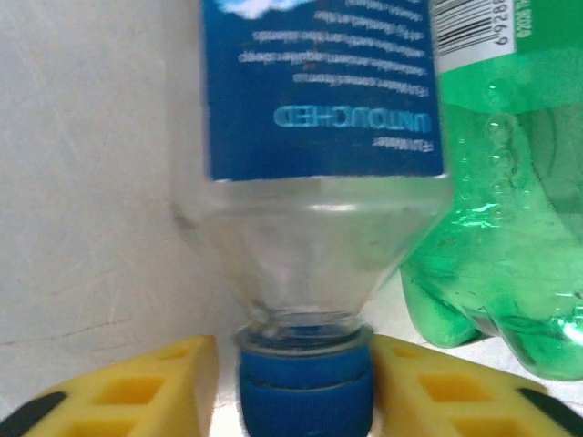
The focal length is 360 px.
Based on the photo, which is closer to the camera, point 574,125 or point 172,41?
point 574,125

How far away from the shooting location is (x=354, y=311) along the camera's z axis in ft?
0.233

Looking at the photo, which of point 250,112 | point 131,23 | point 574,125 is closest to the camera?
point 250,112

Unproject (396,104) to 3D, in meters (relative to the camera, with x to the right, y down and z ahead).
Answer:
(0.018, -0.018, 0.057)

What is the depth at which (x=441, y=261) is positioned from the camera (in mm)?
90

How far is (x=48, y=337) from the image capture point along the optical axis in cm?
9.0

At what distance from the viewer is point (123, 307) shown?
96 mm

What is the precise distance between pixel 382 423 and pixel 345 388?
0.020 m

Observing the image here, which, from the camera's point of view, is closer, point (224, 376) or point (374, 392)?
point (374, 392)

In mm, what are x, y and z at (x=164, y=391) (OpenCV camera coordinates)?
(-22, 31, 63)

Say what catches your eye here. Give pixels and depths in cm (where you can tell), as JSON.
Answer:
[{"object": "clear blue-labelled bottle", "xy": [310, 256]}, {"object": "translucent green bottle", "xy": [510, 264], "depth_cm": 8.0}]

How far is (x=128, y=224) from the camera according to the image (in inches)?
3.76

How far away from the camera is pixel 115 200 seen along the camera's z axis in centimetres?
9.4

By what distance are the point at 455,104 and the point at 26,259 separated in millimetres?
109

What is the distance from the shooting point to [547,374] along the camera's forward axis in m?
0.076

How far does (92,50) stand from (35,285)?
0.062 m

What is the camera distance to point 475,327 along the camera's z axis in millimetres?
90

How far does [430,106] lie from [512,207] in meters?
0.036
